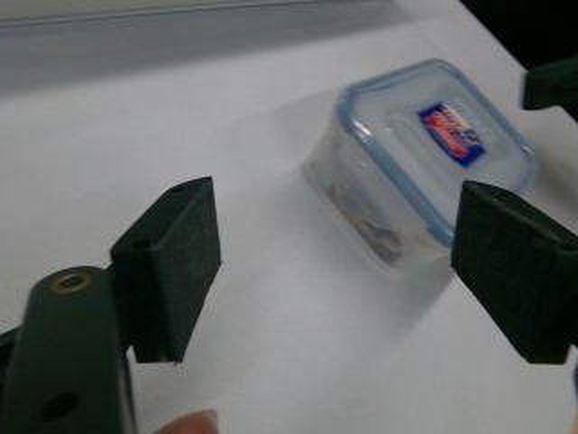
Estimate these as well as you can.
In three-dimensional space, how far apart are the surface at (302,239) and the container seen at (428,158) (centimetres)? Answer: 7 cm.
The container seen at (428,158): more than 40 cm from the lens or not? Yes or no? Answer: No.
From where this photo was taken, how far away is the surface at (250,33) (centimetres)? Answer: 25 cm.
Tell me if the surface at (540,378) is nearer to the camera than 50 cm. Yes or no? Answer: Yes.
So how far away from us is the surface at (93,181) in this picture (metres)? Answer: 0.16 m.
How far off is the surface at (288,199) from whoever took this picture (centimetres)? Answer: 20 cm.
